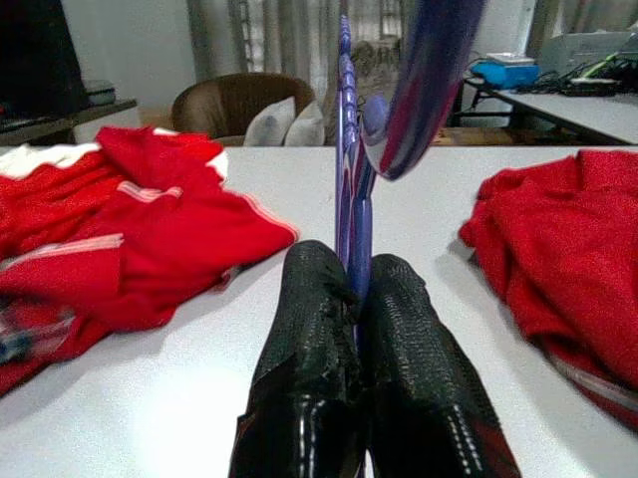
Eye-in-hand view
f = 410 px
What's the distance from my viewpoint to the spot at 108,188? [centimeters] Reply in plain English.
Roughly 52.9 centimeters.
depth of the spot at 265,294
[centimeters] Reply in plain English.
34.4 centimeters or so.
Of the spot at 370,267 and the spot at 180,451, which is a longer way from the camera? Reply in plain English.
The spot at 180,451 is the farther one.
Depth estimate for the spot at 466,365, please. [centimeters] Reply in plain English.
Looks like 6.3 centimeters.
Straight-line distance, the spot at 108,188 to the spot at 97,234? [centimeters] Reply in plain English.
I'd say 23.6 centimeters.
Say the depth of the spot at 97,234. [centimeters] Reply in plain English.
I'd estimate 32.3 centimeters.
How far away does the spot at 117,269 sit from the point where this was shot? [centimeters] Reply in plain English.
I'd say 28.8 centimeters.
